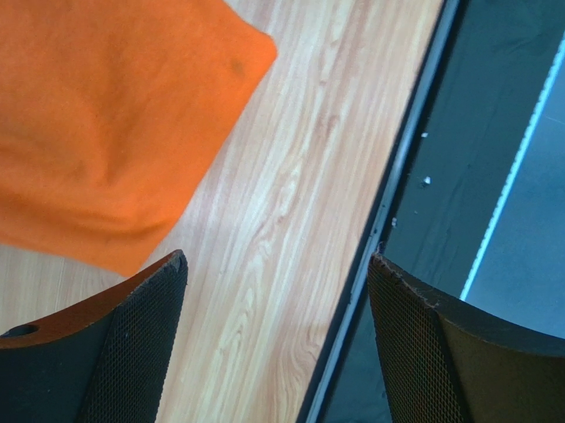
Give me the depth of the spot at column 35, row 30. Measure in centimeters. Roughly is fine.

About 17 centimeters

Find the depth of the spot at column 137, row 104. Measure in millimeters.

About 198 millimeters

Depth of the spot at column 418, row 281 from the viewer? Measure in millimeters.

About 116 millimeters

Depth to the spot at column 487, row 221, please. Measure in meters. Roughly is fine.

About 0.36 meters

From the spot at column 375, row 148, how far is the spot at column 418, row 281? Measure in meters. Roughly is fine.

About 0.18 meters

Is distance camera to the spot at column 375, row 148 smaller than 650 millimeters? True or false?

True

